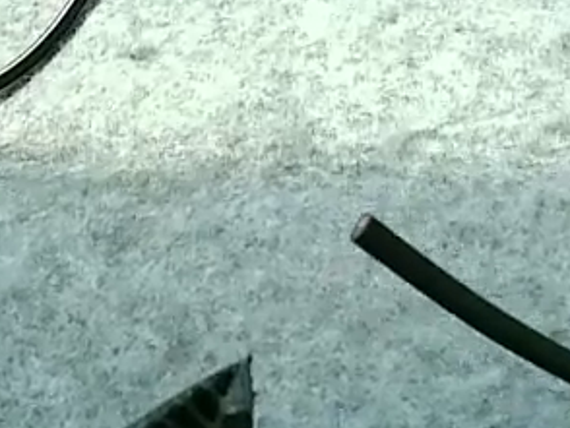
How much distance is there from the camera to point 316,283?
0.622 feet

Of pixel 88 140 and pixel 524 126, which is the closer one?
pixel 524 126

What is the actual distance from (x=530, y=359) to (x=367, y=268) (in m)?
0.045

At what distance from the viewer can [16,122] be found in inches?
8.98

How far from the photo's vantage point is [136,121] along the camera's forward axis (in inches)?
8.71

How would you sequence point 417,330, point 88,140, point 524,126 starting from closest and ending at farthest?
point 417,330, point 524,126, point 88,140

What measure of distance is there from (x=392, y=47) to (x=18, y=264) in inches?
4.11

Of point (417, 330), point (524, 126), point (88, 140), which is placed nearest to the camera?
point (417, 330)

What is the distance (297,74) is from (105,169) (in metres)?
0.053

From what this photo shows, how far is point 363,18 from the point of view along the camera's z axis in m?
0.225

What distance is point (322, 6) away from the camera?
229mm

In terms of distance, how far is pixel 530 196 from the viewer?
0.191m

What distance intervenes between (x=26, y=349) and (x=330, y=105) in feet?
0.297

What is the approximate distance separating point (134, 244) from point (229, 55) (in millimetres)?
57

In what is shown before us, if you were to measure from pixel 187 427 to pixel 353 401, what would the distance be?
68 millimetres

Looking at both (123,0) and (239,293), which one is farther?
(123,0)

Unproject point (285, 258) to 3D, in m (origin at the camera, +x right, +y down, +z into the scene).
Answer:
(0.000, 0.010, 0.194)

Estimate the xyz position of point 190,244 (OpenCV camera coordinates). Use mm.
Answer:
(-21, 7, 200)

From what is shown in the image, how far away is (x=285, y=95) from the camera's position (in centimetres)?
21.7

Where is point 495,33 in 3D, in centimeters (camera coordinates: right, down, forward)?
(5.1, -4.4, 21.5)

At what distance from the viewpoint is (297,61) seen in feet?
0.727

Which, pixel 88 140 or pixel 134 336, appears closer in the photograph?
pixel 134 336

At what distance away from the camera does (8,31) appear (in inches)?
9.63
